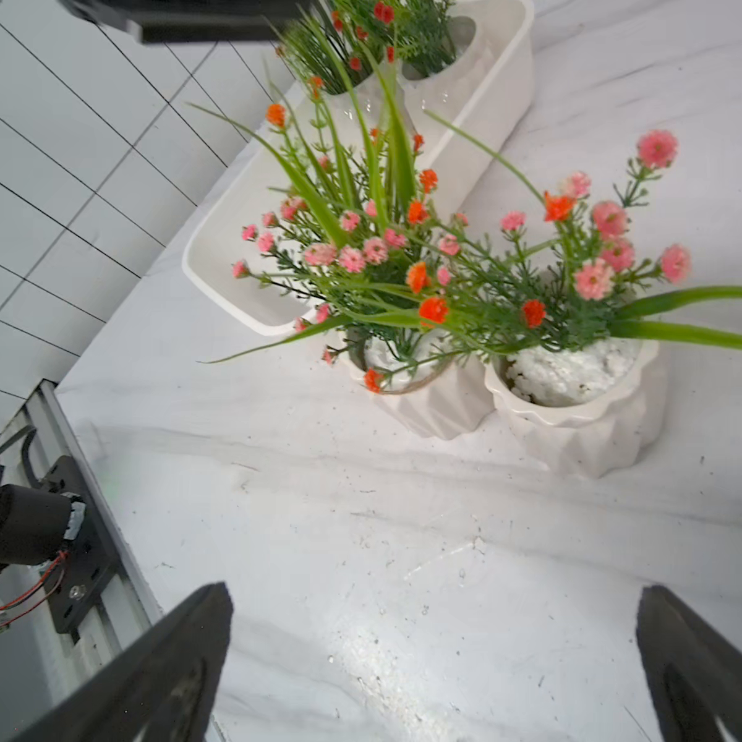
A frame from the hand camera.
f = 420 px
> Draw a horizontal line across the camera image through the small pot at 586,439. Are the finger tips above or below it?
below
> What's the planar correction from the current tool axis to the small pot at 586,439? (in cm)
7 cm to the right, then 2 cm down
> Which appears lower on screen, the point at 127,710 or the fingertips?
the point at 127,710
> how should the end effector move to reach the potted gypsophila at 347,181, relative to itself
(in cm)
4 cm to the left, then 7 cm up, then 16 cm forward
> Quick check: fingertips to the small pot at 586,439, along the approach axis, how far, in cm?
9 cm
